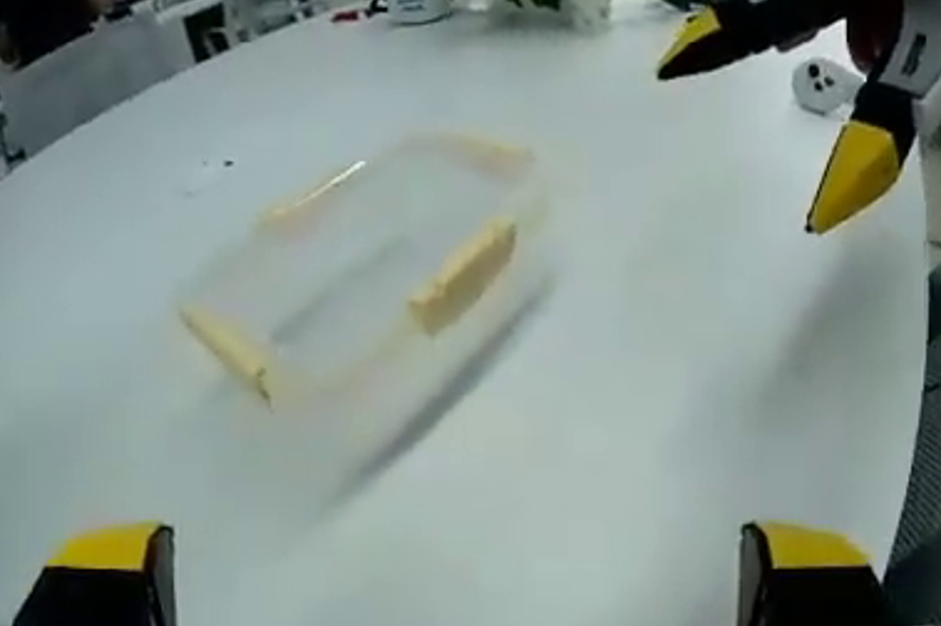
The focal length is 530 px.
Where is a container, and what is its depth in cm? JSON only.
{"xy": [371, 286], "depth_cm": 31.5}
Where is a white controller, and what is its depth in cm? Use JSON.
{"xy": [823, 83], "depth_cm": 45.1}
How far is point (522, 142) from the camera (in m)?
0.439
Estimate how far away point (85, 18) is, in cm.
168.2
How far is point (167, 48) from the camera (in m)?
1.113
